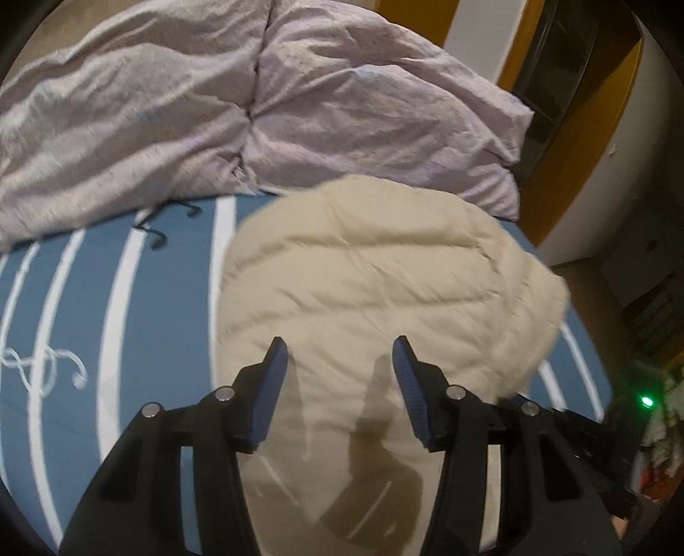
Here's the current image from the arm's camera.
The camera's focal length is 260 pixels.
### Of the spot at pixel 222,155 and the duvet at 213,110, which lies nearer to the camera?
The duvet at 213,110

### Of the jacket at 385,290 and the striped bedspread at 163,307, which lies nearer to the camera?
The jacket

### Of the spot at pixel 475,417 and the spot at pixel 350,161, which lies nearer to the camera?
The spot at pixel 475,417

### Of the spot at pixel 222,111 and the spot at pixel 133,283, which lies nearer to the camera?
The spot at pixel 133,283

